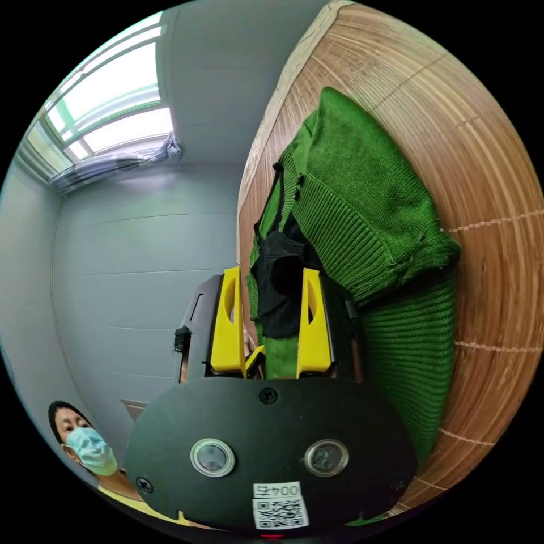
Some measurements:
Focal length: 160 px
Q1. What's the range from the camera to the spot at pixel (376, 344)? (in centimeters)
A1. about 10.3 centimeters

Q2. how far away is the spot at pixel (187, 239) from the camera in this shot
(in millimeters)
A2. about 1491 millimeters

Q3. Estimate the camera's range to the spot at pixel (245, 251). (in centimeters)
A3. about 74.1 centimeters

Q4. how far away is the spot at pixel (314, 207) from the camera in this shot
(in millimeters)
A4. about 167 millimeters

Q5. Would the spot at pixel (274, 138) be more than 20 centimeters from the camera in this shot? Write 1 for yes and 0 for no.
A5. 1

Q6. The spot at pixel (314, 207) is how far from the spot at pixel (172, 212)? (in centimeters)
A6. about 181.5 centimeters

